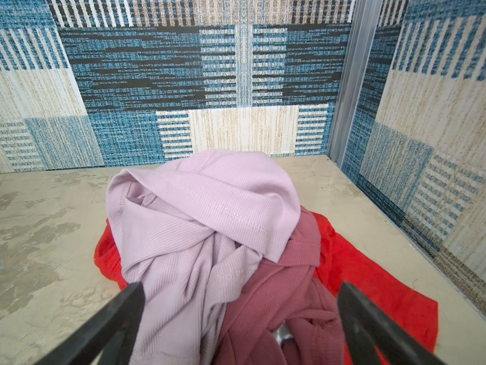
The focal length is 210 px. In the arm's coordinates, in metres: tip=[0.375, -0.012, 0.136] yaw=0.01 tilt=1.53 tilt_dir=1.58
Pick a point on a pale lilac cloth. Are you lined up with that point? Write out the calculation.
Pale lilac cloth: pixel (204, 214)
Spot straight below the gripper: (241, 363)
Offset right in the image ≈ -0.025 m
Offset up in the image ≈ 0.065 m
Image right, in the arm's axes = (cos(yaw), sin(yaw)) = (cos(0.01), sin(0.01)) = (1.000, 0.010)
Image up, in the arm's axes = (-sin(yaw), cos(yaw)) = (-0.010, 1.000)
Move = offset right * image right + offset up * image up = -0.025 * (1.000, 0.010) + 0.065 * (-0.010, 1.000) = (-0.026, 0.065) m
New position = tip + move = (0.375, -0.012) + (-0.026, 0.065) = (0.349, 0.053) m
Length of the move = sqrt((-0.026)^2 + 0.065^2) = 0.070 m
Lined up (within 0.02 m)? 0.070 >= 0.02, so no
